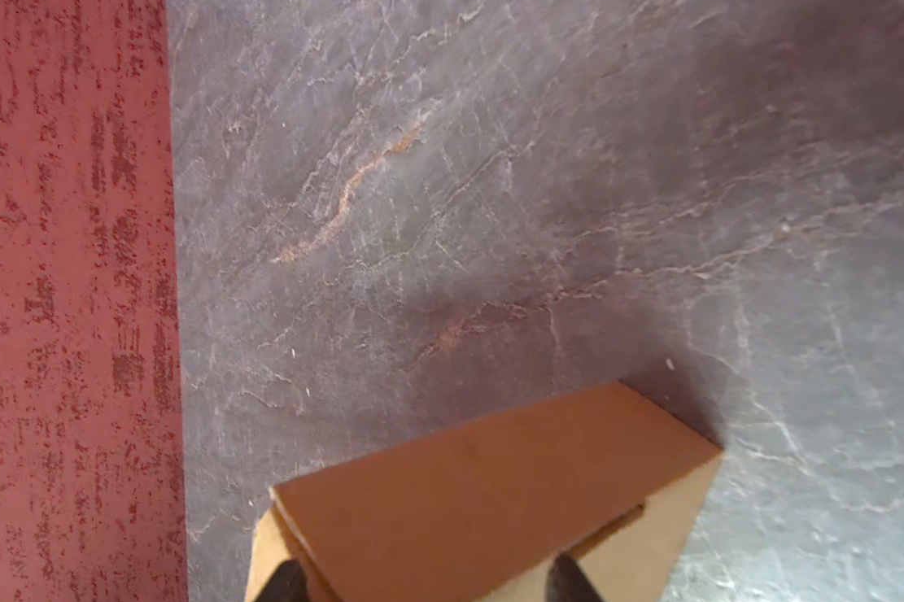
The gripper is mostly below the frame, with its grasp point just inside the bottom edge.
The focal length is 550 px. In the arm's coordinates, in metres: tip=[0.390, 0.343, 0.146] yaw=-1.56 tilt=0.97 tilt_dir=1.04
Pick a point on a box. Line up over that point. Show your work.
Box: at (426, 531)
Going straight down, the gripper lands at: (418, 590)
Gap right in the image ≈ -0.014 m
Gap up in the image ≈ 0.000 m
Image right, in the arm's axes = (cos(yaw), sin(yaw)) = (cos(-1.56), sin(-1.56)) = (0.011, -1.000)
Image up, in the arm's axes = (-sin(yaw), cos(yaw)) = (1.000, 0.011)
Move = gap right · image right + gap up · image up = -0.014 · (0.011, -1.000) + 0.000 · (1.000, 0.011) = (0.000, 0.014) m
Goal = tip + move = (0.390, 0.343) + (0.000, 0.014) = (0.390, 0.357) m
Distance to move = √(0.000² + 0.014²) = 0.014 m
Lined up already (within 0.02 m)? 0.014 < 0.02, so yes
